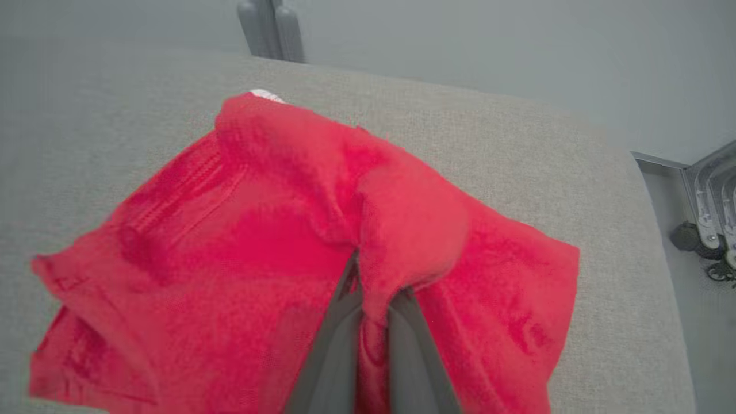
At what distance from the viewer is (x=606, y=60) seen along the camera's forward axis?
18.62 inches

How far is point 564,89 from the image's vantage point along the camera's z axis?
1.777 feet

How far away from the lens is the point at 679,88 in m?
0.48

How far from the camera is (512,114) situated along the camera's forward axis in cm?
28.3

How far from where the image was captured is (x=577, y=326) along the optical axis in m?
0.19

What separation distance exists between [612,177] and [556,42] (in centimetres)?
35.2

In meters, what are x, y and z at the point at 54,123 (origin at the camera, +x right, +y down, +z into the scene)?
(-0.276, -0.094, 0.237)

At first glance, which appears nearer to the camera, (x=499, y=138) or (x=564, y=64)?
(x=499, y=138)

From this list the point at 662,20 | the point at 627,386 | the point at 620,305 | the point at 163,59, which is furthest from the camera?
the point at 662,20

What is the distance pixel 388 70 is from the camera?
22.51 inches

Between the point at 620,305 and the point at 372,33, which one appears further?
the point at 372,33

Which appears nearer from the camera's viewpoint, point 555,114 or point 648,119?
point 555,114

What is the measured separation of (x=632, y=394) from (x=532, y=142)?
0.21 m

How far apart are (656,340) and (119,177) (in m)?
0.42

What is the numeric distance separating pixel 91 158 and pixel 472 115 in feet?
1.10

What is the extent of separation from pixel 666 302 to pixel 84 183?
46.0 cm

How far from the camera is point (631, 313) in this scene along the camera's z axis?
202mm

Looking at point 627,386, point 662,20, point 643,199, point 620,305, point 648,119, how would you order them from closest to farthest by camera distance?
point 627,386 → point 620,305 → point 643,199 → point 662,20 → point 648,119

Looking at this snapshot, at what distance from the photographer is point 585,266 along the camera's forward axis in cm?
21.2

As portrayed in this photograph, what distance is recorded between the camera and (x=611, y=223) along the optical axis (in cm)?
23.2

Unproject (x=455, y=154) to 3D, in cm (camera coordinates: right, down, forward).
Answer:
(7.7, -6.6, 24.7)

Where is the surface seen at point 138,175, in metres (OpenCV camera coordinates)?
(-0.177, -0.042, 0.215)

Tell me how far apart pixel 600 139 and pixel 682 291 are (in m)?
0.59
